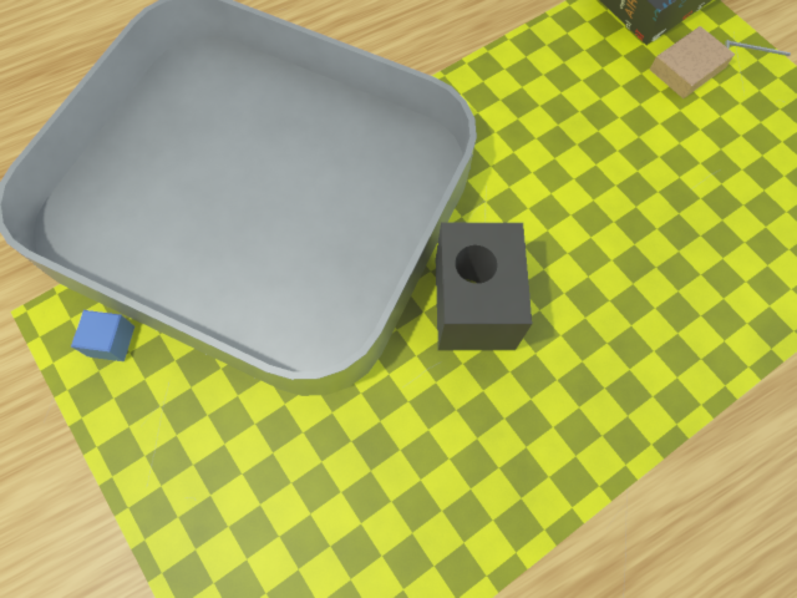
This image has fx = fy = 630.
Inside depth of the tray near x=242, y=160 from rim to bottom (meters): 0.045
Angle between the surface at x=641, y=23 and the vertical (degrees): 10
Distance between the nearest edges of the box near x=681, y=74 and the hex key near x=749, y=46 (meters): 0.006
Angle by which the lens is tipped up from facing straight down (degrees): 22
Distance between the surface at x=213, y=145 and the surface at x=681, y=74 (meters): 0.413
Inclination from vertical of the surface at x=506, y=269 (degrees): 90
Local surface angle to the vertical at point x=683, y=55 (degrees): 90
